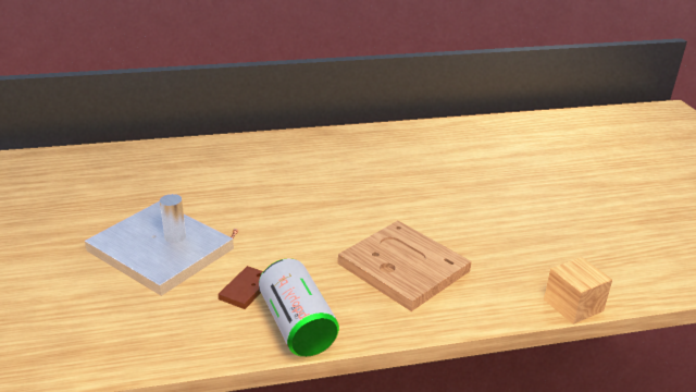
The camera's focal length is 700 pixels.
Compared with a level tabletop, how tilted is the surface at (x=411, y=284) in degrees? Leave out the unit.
0
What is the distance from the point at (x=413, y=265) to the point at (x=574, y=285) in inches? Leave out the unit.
8.5
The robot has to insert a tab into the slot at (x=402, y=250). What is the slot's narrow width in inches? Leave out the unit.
1.3
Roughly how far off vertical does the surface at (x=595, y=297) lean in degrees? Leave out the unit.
0
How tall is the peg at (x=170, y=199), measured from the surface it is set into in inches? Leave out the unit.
2.5
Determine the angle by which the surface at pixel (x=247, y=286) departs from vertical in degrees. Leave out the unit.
88
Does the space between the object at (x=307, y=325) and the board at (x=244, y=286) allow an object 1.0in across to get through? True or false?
false
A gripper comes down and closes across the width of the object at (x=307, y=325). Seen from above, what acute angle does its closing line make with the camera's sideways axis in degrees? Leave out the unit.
24
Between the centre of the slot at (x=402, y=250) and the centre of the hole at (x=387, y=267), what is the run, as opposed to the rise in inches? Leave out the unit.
1.9
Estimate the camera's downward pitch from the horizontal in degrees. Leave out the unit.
32
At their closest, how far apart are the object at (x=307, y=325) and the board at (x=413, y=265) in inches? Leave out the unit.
3.0
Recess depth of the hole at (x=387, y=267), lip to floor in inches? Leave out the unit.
0.3
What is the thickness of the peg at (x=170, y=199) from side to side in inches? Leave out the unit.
1.2
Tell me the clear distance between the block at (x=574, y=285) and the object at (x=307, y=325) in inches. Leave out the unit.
11.6
